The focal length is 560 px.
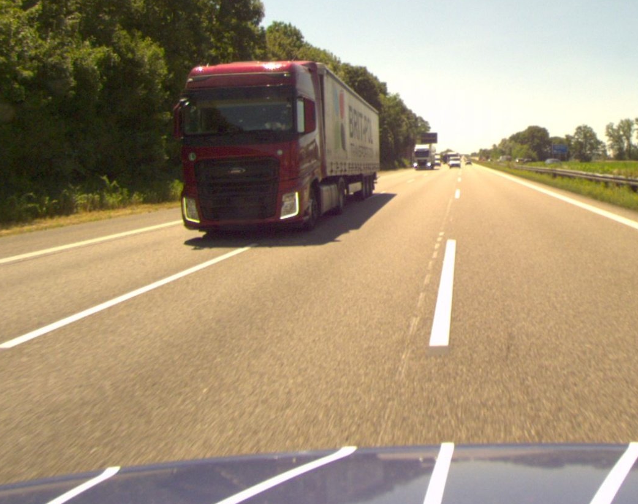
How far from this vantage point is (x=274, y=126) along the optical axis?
12.7m

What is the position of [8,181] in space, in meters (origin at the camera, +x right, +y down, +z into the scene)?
(-9.83, -2.56, 21.25)

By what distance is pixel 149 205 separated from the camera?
80.2 ft

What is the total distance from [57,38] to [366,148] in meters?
11.6

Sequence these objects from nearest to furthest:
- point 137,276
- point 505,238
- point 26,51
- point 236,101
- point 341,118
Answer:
point 137,276, point 505,238, point 236,101, point 341,118, point 26,51

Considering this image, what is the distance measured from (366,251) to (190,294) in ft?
11.9

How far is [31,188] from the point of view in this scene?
866 inches

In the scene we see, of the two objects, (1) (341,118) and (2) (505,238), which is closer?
(2) (505,238)

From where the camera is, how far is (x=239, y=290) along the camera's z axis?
7.98m

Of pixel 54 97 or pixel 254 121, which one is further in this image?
pixel 54 97

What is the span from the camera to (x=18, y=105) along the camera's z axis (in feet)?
73.0

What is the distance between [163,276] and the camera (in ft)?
31.0

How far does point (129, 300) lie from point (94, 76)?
18.4 m

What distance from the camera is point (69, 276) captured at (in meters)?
9.91

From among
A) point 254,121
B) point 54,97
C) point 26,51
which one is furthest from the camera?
point 54,97

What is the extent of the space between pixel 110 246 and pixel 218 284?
17.9ft

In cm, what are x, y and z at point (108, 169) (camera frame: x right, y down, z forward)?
(-851, -371, 2629)

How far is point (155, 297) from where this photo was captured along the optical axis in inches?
314

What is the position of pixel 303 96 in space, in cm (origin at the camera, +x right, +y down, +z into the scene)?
(-24, -342, 1231)

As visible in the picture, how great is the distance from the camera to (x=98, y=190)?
24.2 meters

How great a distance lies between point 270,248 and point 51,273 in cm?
348

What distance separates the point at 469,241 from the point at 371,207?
352 inches
